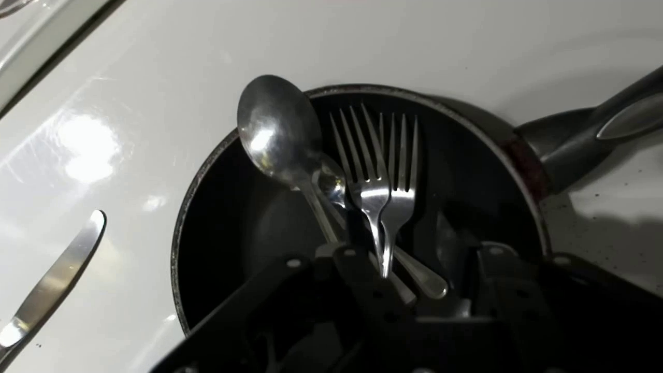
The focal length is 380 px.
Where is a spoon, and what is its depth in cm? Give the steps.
Position in the image: (277, 118)
Opposite edges: (255, 165), (320, 155)
Apparent size = √((320 - 255)² + (165 - 155)²) = 66 px
True size ≈ 3.4 cm
Distance = focal length · true size / apparent size = 380 · 3.4 / 66 = 19.6 cm
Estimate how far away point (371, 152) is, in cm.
22.0
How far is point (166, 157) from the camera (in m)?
0.244
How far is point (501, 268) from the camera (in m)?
0.115
